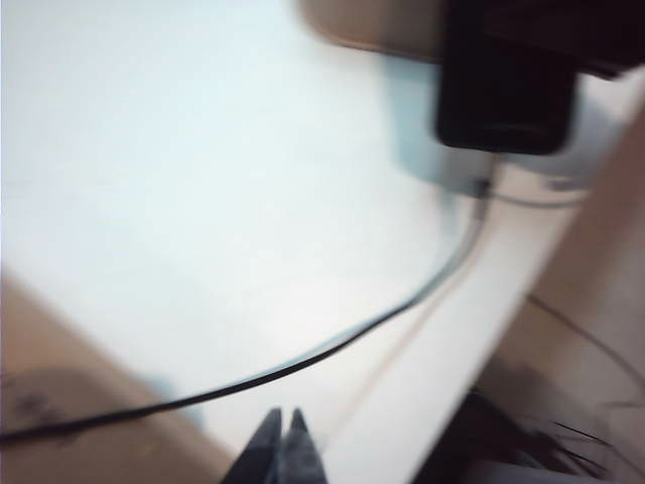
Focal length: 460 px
From the wrist camera view, how far is the dark phone from the fingertips?
A) 61.4cm
B) 15.3cm
C) 24.3cm
D) 38.6cm
C
